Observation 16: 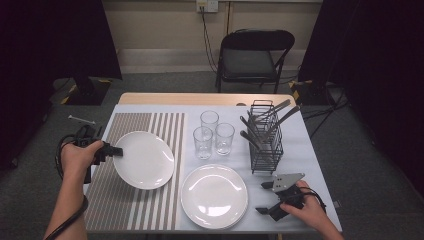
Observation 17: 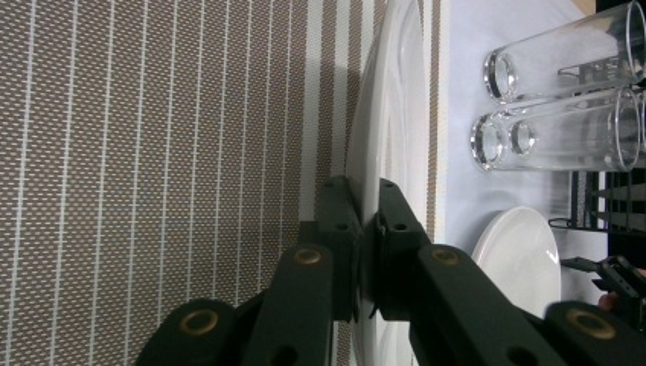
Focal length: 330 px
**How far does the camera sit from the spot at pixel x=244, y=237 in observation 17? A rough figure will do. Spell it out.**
seven inches

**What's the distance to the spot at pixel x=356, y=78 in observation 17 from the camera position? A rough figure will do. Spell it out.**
nine inches

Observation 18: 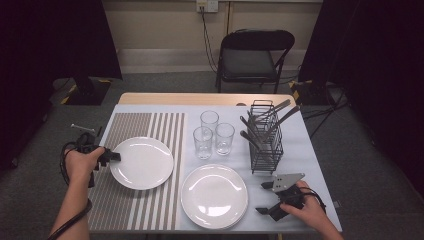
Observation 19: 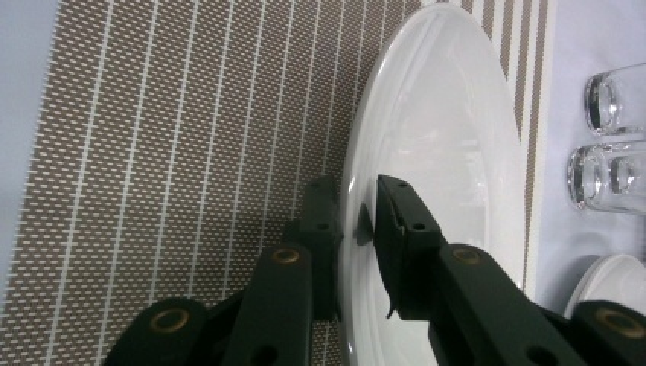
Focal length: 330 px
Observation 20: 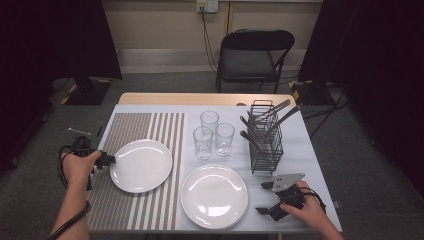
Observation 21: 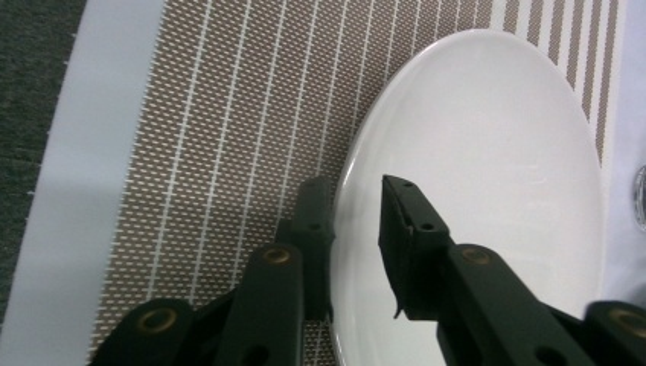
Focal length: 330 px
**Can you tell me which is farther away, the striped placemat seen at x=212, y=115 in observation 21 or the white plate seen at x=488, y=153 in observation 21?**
the white plate

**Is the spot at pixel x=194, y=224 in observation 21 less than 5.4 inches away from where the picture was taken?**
yes

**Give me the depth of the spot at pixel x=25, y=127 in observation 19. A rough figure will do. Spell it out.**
four inches

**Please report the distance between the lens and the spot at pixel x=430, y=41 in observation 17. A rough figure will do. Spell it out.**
eleven inches

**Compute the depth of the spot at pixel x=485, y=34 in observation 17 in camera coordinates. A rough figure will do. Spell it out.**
thirteen inches

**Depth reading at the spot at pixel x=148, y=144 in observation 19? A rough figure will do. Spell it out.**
five inches

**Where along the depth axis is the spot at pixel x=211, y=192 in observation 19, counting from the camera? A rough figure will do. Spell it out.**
five inches

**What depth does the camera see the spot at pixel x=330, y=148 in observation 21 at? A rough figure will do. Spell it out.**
five inches

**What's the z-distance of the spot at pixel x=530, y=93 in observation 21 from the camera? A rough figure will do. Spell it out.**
eight inches

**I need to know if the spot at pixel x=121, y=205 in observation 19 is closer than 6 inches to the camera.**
yes

